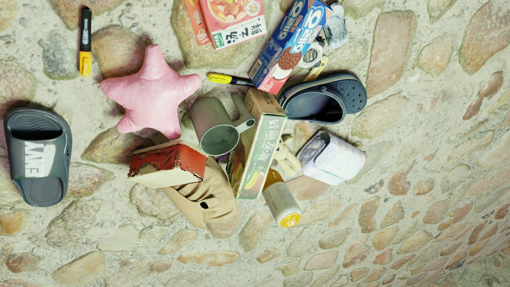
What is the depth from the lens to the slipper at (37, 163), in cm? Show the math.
Opposite edges: (33, 106), (46, 206)
Physical size parallel to the image plane ≈ 19.6 cm
Size in pixels = √((46 − 33)² + (206 − 106)²) = 101 px
Focal length ≈ 370 px
Depth = focal length × physical size ÷ size in pixels = 370 × 19.6 ÷ 101 = 71.8 cm
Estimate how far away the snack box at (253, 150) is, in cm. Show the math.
Opposite edges: (269, 93), (241, 198)
Physical size parallel to the image plane ≈ 24.9 cm
Size in pixels = √((269 − 241)² + (198 − 93)²) = 109 px
Depth = focal length × physical size ÷ size in pixels = 370 × 24.9 ÷ 109 = 84.5 cm
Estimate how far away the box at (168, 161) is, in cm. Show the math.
Opposite edges: (129, 170), (208, 156)
Physical size parallel to the image plane ≈ 17.1 cm
Size in pixels = √((208 − 129)² + (170 − 156)²) = 80 px
Depth = focal length × physical size ÷ size in pixels = 370 × 17.1 ÷ 80 = 79.1 cm
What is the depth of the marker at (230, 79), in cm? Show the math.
Opposite edges: (207, 76), (252, 83)
Physical size parallel to the image plane ≈ 9.7 cm
Size in pixels = √((252 − 207)² + (83 − 76)²) = 46 px
Depth = focal length × physical size ÷ size in pixels = 370 × 9.7 ÷ 46 = 78.0 cm
